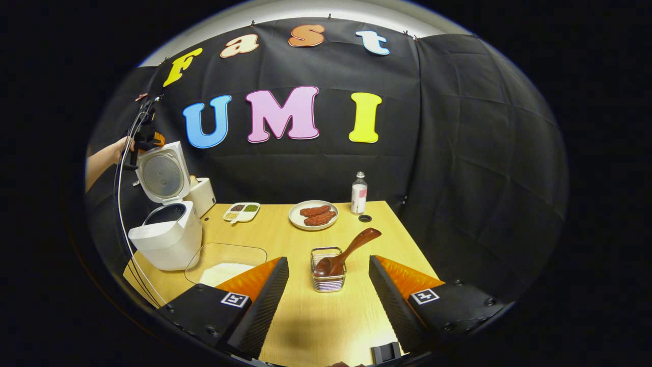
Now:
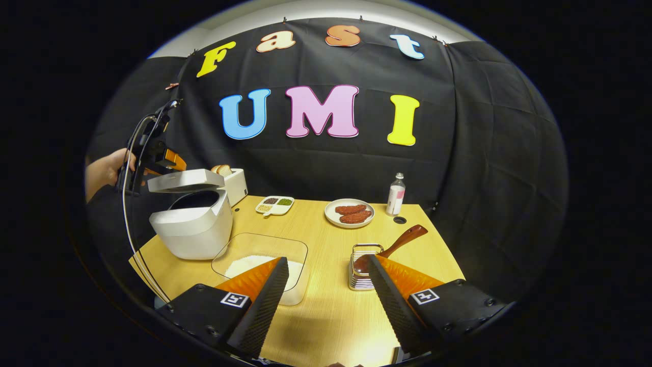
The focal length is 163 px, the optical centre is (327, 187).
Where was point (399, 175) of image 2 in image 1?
[360, 174]
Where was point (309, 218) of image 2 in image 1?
[274, 223]
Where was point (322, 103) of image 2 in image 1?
[281, 106]
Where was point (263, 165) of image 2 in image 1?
[228, 173]
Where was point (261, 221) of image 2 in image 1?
[229, 229]
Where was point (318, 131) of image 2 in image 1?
[278, 135]
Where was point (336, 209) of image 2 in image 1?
[300, 211]
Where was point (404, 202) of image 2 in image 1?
[369, 199]
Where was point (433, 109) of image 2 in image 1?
[396, 104]
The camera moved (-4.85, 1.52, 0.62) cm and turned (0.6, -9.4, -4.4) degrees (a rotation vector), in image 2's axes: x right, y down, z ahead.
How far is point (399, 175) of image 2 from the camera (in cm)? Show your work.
Same point in image 1: (360, 174)
Lens distortion: small
Without the rotation = (360, 174) rotated by (-0.6, 9.4, 4.4) degrees = (390, 179)
Shift in x = 390 - 399 = -9 px, too small to triangulate
Depth ≈ 58.9 cm
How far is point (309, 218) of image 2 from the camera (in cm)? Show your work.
Same point in image 1: (274, 223)
Lens distortion: too large to triangulate
Depth ≈ 62.7 cm
